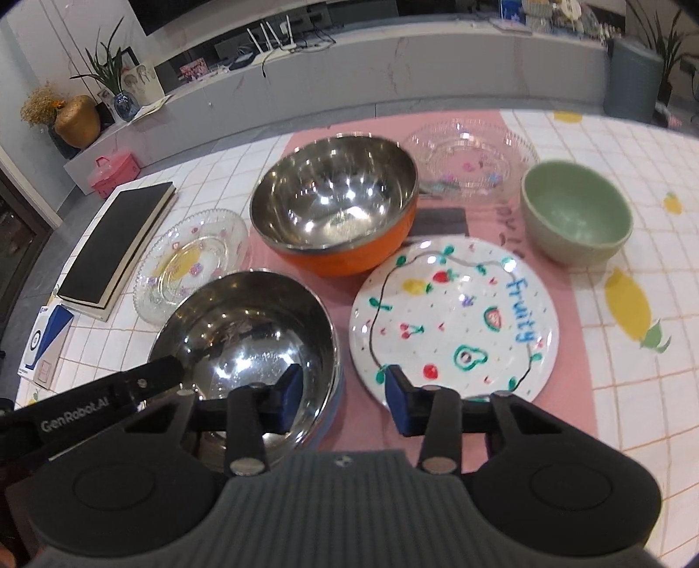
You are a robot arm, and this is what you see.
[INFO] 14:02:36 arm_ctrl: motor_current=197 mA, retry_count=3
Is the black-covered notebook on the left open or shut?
Shut
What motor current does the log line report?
197 mA
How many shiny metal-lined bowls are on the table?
Two
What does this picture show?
A robot gripper is in front of a table set with bowls and plates on a pink mat and a white checked cloth with lemons, with a ledge holding plants and other items behind.
If you stretched a string from the pink mat at <568, 341> straight to the fruity plate at <454, 323>, how long would it be?
approx. 8.7 cm
